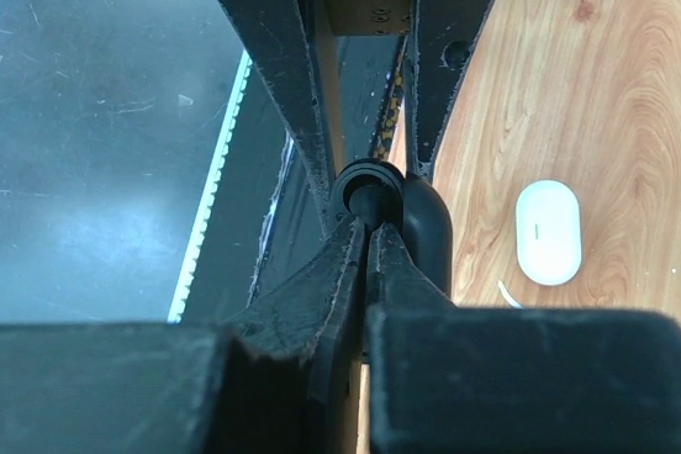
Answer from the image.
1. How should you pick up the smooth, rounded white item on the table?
Grip its sides gently
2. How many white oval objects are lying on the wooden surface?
There is one white oval object.
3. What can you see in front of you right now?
Black gripper parts surround a dark rounded object in the middle, with a wood-grain surface holding a white oval item on the right and a dark, scuffed surface on the left.
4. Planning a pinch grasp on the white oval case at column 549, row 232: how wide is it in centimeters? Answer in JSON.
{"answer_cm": 4.0}
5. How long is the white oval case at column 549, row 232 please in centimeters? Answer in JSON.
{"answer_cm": 6.6}
